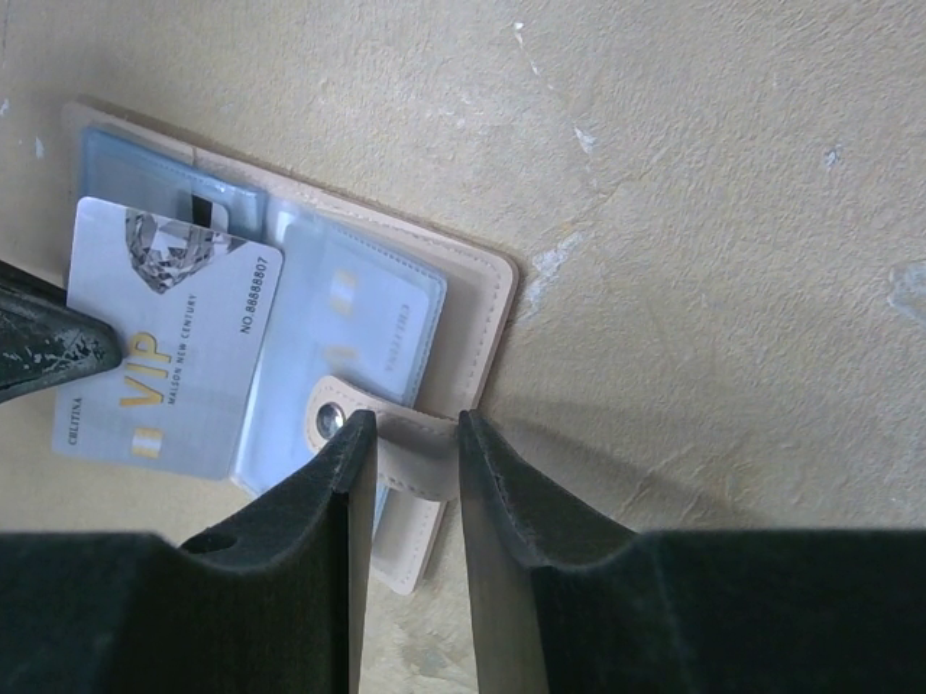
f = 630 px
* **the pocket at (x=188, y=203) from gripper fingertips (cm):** 10
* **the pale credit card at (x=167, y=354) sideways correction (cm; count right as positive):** -7
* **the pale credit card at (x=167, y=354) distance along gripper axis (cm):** 3
